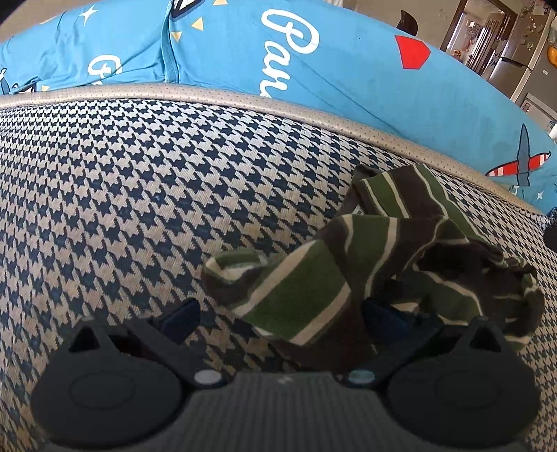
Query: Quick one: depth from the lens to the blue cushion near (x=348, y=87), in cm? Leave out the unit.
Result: 30.0
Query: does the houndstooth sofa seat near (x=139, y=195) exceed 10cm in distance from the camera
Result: Yep.
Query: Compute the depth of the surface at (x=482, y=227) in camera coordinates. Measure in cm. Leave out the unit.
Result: 27.1
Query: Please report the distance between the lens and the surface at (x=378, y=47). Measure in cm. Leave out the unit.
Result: 26.1
